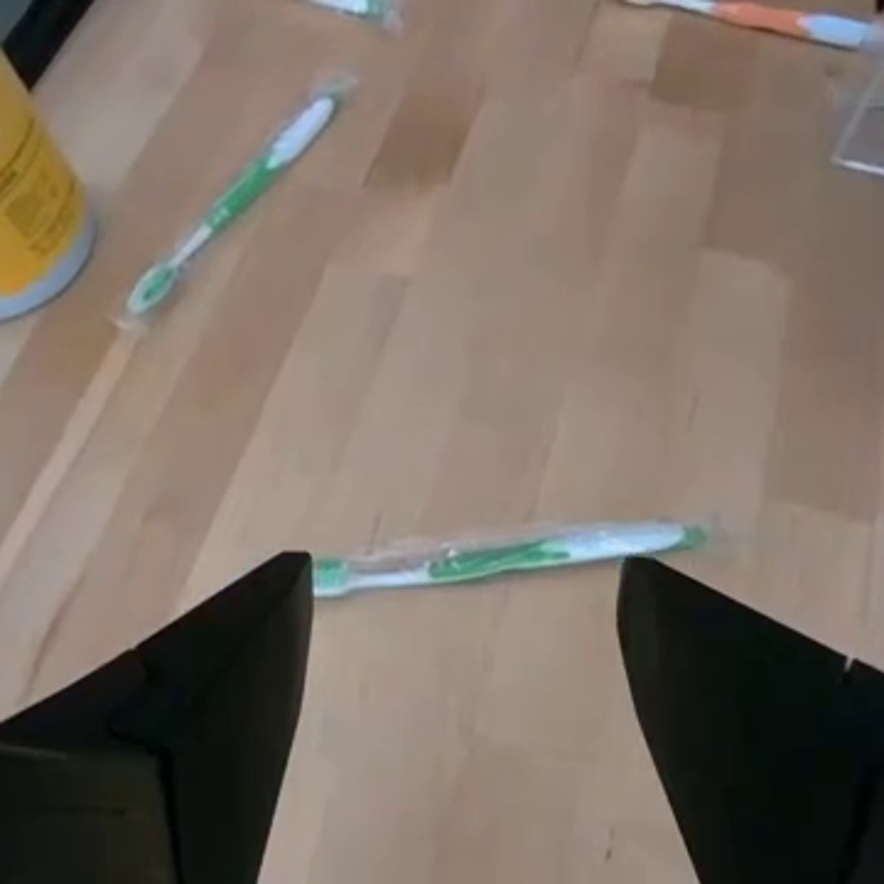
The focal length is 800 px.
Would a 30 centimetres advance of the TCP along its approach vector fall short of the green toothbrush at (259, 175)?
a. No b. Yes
b
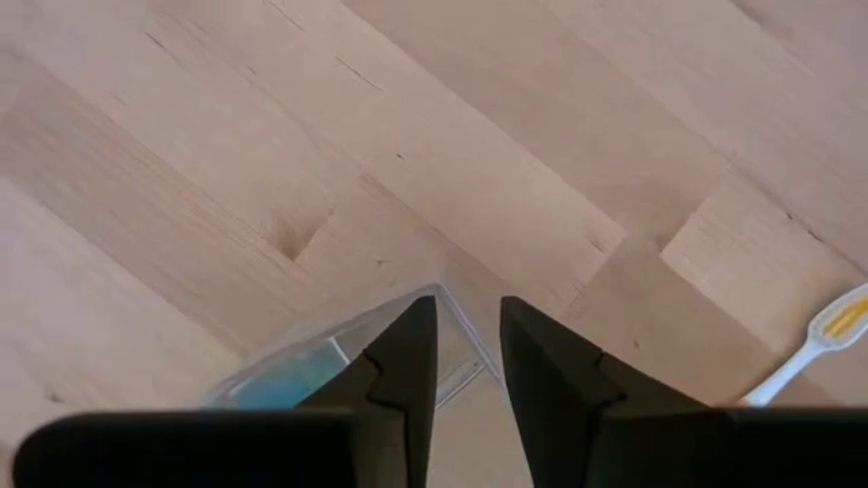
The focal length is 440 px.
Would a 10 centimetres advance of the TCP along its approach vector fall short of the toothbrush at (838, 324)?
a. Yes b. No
b
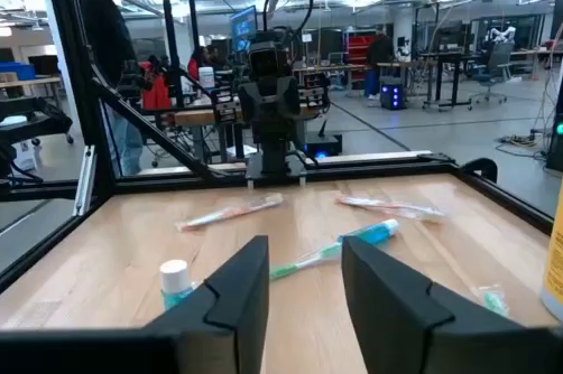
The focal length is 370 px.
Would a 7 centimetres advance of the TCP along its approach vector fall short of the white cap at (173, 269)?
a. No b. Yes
b
